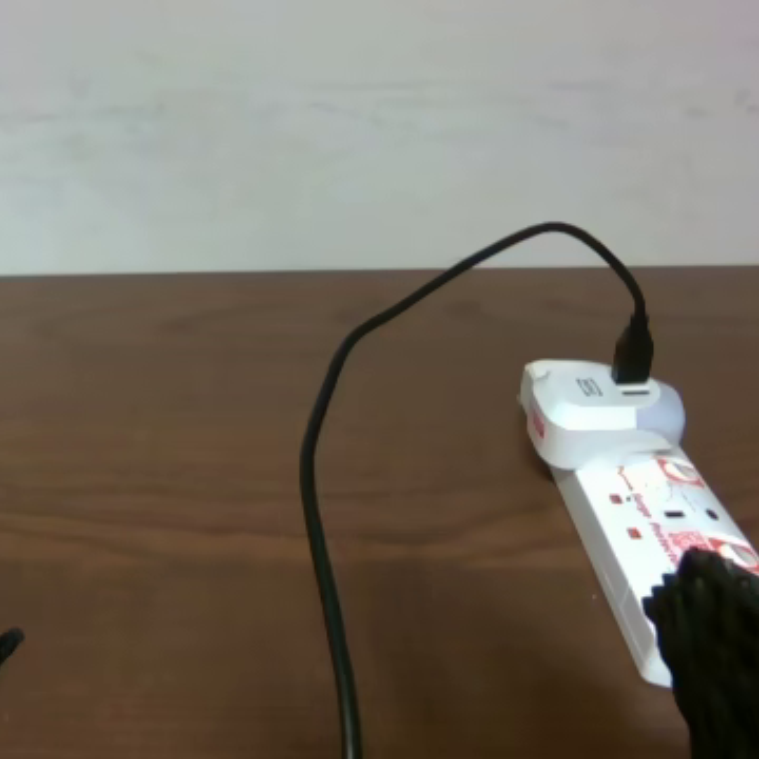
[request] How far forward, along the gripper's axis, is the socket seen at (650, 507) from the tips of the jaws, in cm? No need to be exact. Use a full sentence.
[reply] Only counting the approach direction, the socket seen at (650, 507) is forward of the fingertip plane by 19cm.
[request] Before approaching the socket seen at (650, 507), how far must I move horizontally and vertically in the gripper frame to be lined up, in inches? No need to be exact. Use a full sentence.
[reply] To center the socket seen at (650, 507) on the tool axis, the gripper moves 6in to the right and 4in down.
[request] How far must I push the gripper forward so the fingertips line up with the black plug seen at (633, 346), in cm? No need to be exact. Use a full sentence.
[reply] The black plug seen at (633, 346) lies ahead of the gripper tips, along the gripper axis, by 24cm.
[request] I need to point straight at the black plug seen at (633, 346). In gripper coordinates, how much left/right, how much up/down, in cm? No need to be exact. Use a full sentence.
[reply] To center the black plug seen at (633, 346) on the tool axis, the gripper moves 16cm to the right and 5cm down.
